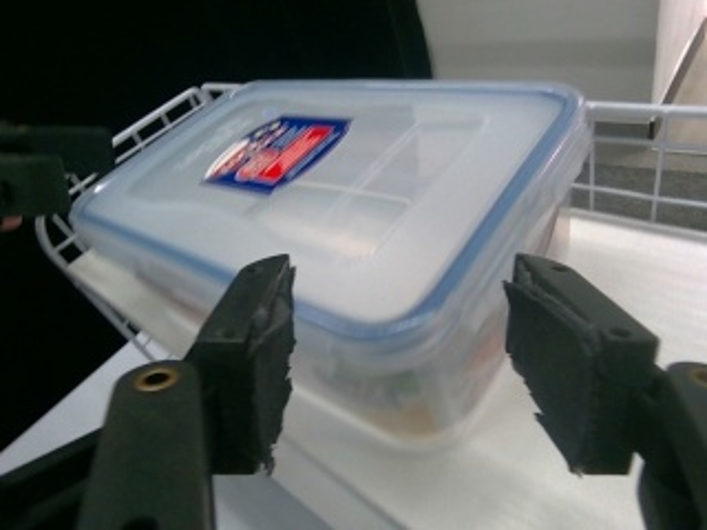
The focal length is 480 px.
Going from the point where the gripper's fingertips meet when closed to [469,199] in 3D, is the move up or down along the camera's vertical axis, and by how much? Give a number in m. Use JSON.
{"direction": "up", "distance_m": 0.025}

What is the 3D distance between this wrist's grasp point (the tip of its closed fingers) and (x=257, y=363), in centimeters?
5.0

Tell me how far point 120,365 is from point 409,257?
1.708ft

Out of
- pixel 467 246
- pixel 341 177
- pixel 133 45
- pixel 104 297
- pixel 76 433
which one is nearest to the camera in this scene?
pixel 467 246

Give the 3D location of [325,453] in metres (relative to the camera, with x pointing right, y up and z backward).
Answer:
(-0.010, -0.066, -0.167)

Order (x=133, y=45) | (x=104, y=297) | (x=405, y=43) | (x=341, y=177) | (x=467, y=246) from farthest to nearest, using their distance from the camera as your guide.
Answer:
(x=405, y=43) → (x=133, y=45) → (x=104, y=297) → (x=341, y=177) → (x=467, y=246)

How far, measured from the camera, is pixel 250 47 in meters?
1.329

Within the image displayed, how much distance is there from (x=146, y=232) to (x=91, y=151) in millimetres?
104

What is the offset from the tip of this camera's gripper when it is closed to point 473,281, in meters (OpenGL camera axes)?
(0.020, 0.002, -0.009)

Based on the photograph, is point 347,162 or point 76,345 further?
point 76,345

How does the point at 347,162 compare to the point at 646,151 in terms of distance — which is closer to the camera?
the point at 347,162

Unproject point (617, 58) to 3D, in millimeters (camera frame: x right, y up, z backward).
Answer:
(780, 610, -1395)

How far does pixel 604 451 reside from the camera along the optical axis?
0.241ft

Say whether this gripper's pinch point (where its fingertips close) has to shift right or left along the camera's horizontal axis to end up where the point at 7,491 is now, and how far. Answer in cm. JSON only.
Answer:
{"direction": "left", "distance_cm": 5.0}

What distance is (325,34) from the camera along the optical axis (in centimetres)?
134.0

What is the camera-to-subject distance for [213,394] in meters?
0.069

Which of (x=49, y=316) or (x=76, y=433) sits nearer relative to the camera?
(x=76, y=433)

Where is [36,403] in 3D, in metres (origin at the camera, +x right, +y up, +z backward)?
(-0.781, -0.341, -1.189)

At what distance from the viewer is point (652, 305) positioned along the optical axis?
17.7cm

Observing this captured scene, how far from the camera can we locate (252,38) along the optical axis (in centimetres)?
133.5

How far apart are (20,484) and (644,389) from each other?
0.264 feet

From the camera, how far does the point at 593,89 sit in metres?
1.499

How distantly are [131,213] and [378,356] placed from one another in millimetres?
133

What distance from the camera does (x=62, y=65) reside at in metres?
1.010

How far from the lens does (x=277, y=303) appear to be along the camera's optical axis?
0.276ft

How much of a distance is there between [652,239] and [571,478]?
0.365ft

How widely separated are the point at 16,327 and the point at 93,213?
3.649ft
